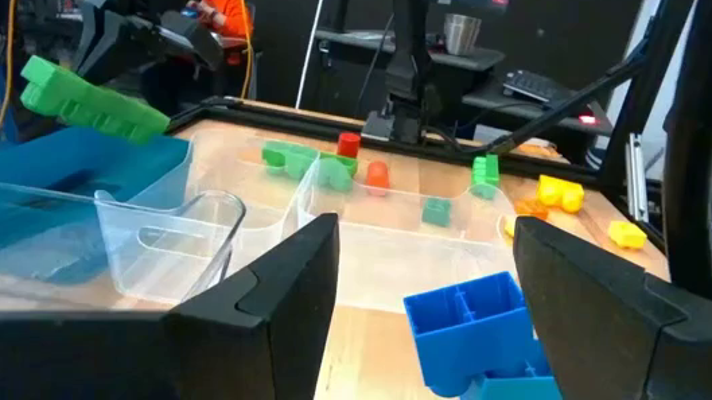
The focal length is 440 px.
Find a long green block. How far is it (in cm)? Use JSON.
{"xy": [58, 96], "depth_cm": 35.5}
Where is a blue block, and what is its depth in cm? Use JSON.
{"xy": [471, 327], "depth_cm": 24.0}
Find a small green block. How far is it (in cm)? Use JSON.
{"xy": [438, 206], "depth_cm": 53.9}
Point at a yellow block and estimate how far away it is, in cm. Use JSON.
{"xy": [626, 236], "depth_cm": 56.5}
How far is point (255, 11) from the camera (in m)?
2.52
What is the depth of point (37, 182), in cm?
41.8
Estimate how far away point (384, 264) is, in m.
0.35
